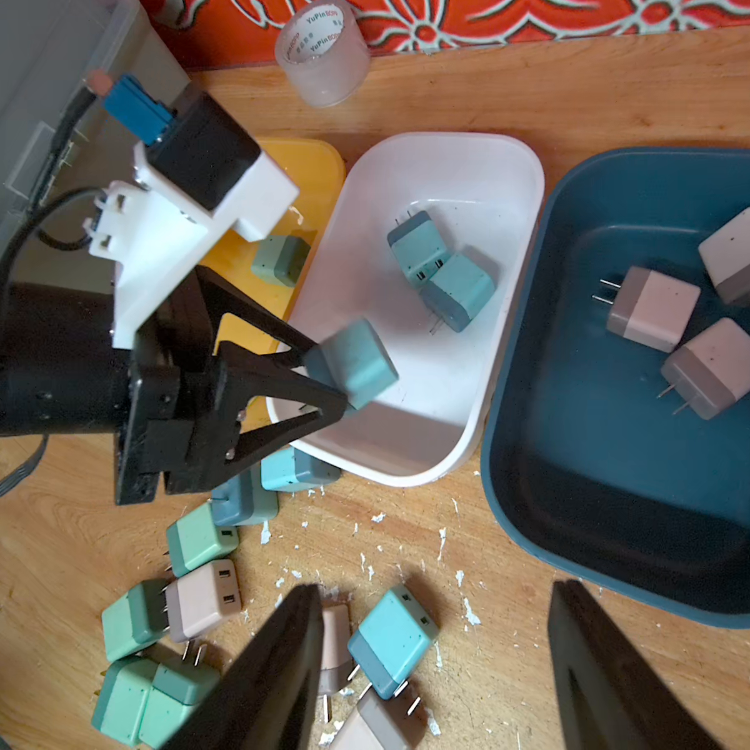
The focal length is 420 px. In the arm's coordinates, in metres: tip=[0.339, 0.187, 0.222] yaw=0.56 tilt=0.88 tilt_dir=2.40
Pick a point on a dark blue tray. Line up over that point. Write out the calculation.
Dark blue tray: pixel (687, 511)
Where the gripper would land: (532, 563)
Offset right in the image: about 0.097 m
Offset up in the image: about 0.030 m
Image right, in the arm's axes = (cos(yaw), sin(yaw)) = (cos(0.56), sin(0.56)) = (0.847, 0.531)
Image up, in the arm's axes = (-sin(yaw), cos(yaw)) = (-0.531, 0.847)
Move = offset right * image right + offset up * image up = 0.097 * (0.847, 0.531) + 0.030 * (-0.531, 0.847) = (0.066, 0.077) m
Goal = tip + move = (0.339, 0.187) + (0.066, 0.077) = (0.405, 0.264) m
Distance to move = sqrt(0.066^2 + 0.077^2) = 0.101 m
Lined up to begin with (within 0.02 m)? 0.101 >= 0.02, so no
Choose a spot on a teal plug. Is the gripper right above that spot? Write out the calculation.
Teal plug: pixel (457, 292)
Where the gripper would land: (532, 563)
Offset right in the image: about -0.040 m
Offset up in the image: about 0.180 m
Image right, in the arm's axes = (cos(yaw), sin(yaw)) = (cos(0.56), sin(0.56)) = (0.847, 0.531)
Image up, in the arm's axes = (-sin(yaw), cos(yaw)) = (-0.531, 0.847)
Move = offset right * image right + offset up * image up = -0.040 * (0.847, 0.531) + 0.180 * (-0.531, 0.847) = (-0.129, 0.131) m
Goal = tip + move = (0.339, 0.187) + (-0.129, 0.131) = (0.210, 0.318) m
Distance to move = sqrt((-0.129)^2 + 0.131^2) = 0.184 m
Lined up (within 0.02 m)? 0.184 >= 0.02, so no
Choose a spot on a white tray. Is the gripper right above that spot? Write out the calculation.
White tray: pixel (470, 178)
Where the gripper would land: (532, 563)
Offset right in the image: about -0.028 m
Offset up in the image: about 0.282 m
Image right, in the arm's axes = (cos(yaw), sin(yaw)) = (cos(0.56), sin(0.56)) = (0.847, 0.531)
Image up, in the arm's axes = (-sin(yaw), cos(yaw)) = (-0.531, 0.847)
Move = offset right * image right + offset up * image up = -0.028 * (0.847, 0.531) + 0.282 * (-0.531, 0.847) = (-0.173, 0.224) m
Goal = tip + move = (0.339, 0.187) + (-0.173, 0.224) = (0.166, 0.411) m
Distance to move = sqrt((-0.173)^2 + 0.224^2) = 0.283 m
Lined up (within 0.02 m)? 0.283 >= 0.02, so no
